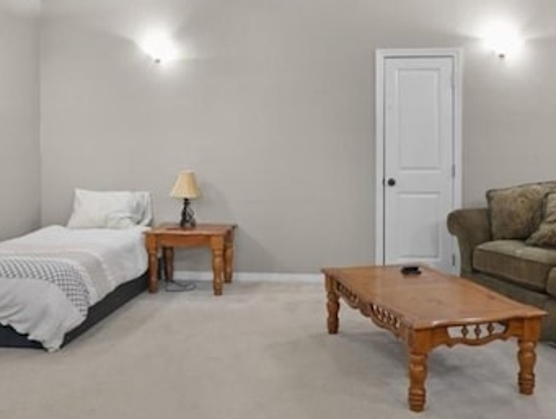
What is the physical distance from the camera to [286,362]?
3.47 m

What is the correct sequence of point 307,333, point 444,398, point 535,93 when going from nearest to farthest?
point 444,398
point 307,333
point 535,93

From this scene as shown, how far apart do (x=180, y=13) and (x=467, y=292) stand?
3669 millimetres

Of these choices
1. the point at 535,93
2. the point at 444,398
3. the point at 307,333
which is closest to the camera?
the point at 444,398

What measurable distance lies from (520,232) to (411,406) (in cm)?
217

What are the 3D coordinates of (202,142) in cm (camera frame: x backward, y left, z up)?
(-543, 70, 64)

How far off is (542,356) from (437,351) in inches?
24.5

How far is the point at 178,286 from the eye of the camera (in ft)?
17.5

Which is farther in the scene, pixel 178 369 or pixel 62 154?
pixel 62 154

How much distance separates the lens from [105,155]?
557 centimetres

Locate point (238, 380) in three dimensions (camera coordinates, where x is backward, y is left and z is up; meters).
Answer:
(-3.22, 0.20, -0.90)

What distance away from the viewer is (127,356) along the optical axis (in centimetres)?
363

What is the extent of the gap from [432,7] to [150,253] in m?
3.34

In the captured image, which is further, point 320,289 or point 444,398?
point 320,289

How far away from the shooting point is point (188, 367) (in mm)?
3431

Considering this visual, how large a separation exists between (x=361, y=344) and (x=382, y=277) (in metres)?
0.44

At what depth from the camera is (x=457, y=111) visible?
5.12m

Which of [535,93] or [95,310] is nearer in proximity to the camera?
[95,310]

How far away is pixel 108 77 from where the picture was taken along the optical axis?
549cm

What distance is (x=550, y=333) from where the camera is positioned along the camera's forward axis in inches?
144

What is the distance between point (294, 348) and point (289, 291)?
1406 millimetres

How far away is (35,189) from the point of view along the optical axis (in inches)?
220

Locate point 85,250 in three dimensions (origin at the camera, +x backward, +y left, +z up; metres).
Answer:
(-4.22, 1.36, -0.28)
